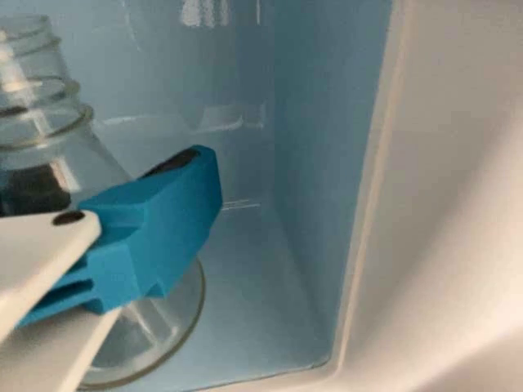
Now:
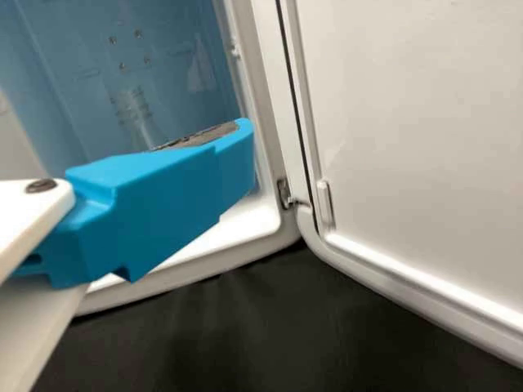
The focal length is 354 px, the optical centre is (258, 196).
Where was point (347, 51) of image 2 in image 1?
out of view
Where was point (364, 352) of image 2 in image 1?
out of view
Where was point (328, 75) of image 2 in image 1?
out of view
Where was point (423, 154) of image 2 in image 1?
out of view
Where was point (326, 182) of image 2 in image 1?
out of view
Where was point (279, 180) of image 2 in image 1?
out of view
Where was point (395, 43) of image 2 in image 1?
out of view
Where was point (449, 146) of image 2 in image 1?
out of view
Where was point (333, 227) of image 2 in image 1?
out of view
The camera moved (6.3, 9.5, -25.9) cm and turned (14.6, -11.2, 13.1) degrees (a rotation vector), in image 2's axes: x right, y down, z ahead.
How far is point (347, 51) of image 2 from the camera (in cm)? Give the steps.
Same point in image 1: out of view, so can't triangulate
Estimated depth ≈ 20.6 cm
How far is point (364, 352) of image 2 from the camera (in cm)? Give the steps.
Same point in image 1: out of view, so can't triangulate
Estimated depth ≈ 24.2 cm
